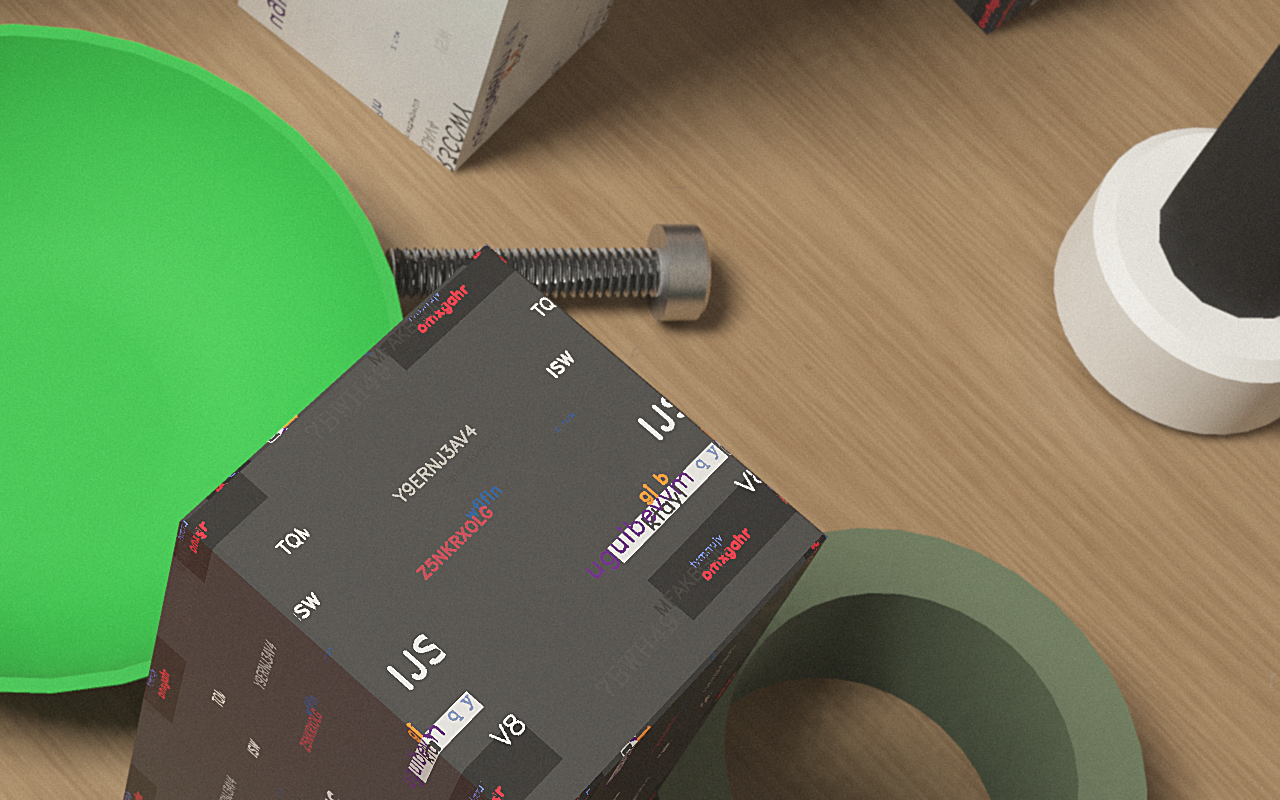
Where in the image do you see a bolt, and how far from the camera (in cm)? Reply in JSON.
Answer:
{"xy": [587, 270], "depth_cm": 66.9}

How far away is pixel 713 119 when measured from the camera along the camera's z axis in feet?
2.352

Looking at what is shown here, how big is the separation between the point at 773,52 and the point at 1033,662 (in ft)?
0.633

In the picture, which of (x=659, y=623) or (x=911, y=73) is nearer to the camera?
(x=659, y=623)

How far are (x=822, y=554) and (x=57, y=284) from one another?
183 millimetres

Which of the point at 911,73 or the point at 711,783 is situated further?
the point at 911,73

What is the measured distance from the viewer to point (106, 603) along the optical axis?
24.16 inches

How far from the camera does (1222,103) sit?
0.756 m

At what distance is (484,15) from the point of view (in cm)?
63.9

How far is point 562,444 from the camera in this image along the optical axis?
17.39 inches

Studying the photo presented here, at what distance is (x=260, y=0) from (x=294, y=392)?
10.9cm

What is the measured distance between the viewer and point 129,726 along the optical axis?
0.611 metres

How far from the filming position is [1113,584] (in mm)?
681

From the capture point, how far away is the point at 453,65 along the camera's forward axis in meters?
0.660

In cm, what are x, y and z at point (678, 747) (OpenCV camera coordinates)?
(0.7, 6.1, 50.5)

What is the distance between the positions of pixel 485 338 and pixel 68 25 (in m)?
0.277

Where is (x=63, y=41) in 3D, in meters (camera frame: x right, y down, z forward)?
(-0.127, -0.079, 0.636)

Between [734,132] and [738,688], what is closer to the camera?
[738,688]
